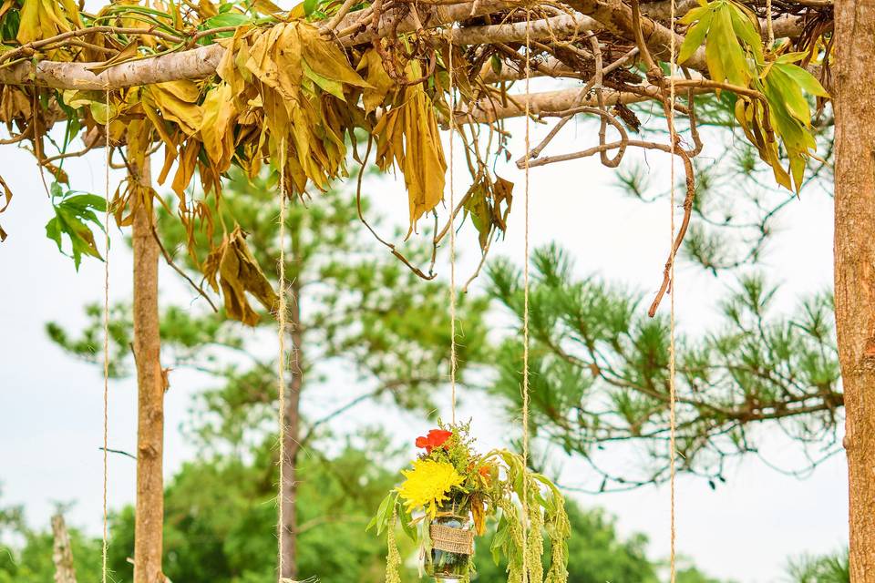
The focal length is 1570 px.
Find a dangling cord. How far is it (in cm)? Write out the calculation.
Location: (451, 233)
Edge pixels: (451, 34), (454, 422)
Size in pixels = √((454 − 451)² + (422 − 34)²) = 388 px
Actual size ≈ 59.9 cm
Depth = focal length × actual size / size in pixels = 1570 × 59.9 / 388 = 242.4 cm
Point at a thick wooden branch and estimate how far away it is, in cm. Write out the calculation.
Location: (550, 103)
Edge pixels: (456, 114), (707, 88)
Size in pixels = √((707 − 456)² + (114 − 88)²) = 252 px
Actual size ≈ 53.7 cm
Depth = focal length × actual size / size in pixels = 1570 × 53.7 / 252 = 334.6 cm
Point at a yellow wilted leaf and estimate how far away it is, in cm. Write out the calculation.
Location: (414, 147)
Edge pixels: (408, 65), (408, 236)
Size in pixels = 236 − 65 = 171 px
Actual size ≈ 29.0 cm
Depth = focal length × actual size / size in pixels = 1570 × 29.0 / 171 = 266.3 cm
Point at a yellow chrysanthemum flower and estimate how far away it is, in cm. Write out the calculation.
Location: (428, 485)
Edge pixels: (404, 499), (455, 468)
Size in pixels = √((455 − 404)² + (499 − 468)²) = 60 px
Actual size ≈ 9.6 cm
Depth = focal length × actual size / size in pixels = 1570 × 9.6 / 60 = 251.2 cm
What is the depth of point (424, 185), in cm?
265.9
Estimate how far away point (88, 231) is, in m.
3.381
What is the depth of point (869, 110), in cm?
237.7
